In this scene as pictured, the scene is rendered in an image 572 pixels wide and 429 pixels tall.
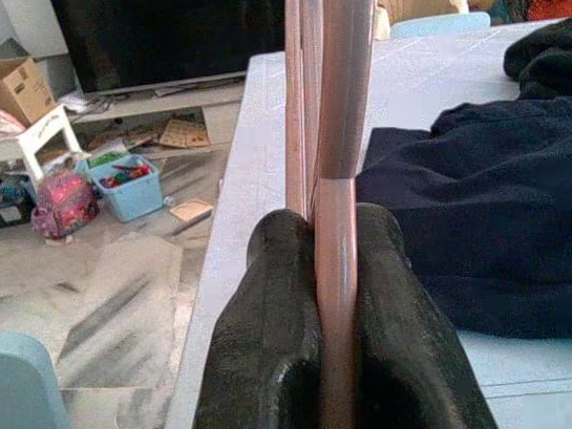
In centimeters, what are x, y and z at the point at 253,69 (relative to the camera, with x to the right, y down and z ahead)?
(-4.8, -21.6, 63.4)

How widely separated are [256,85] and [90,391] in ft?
2.984

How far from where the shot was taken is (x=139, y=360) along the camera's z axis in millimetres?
1139

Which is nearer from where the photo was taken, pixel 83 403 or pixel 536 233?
pixel 536 233

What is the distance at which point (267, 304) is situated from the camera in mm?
64

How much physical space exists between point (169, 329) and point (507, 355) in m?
1.159

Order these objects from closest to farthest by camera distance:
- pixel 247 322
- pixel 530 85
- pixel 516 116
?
1. pixel 247 322
2. pixel 516 116
3. pixel 530 85

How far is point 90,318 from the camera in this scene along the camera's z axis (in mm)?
1296

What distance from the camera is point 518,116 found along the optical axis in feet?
0.884

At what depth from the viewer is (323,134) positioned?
7.1 centimetres

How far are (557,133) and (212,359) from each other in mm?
267

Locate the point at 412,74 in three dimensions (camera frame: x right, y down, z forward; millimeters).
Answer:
(160, -176, 534)

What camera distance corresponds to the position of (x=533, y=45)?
42.1 cm

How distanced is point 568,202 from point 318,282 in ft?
0.496

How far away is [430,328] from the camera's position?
0.060 m

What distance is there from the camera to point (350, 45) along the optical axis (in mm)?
64

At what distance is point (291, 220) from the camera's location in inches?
3.27

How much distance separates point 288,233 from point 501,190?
14.7cm

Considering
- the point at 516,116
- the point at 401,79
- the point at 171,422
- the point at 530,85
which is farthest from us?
the point at 401,79

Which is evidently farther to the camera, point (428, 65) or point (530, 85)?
point (428, 65)

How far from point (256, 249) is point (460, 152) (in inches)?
8.63

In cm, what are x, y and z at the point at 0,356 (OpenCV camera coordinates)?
(-20.9, 10.4, 31.5)

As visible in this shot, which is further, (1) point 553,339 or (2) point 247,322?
(1) point 553,339
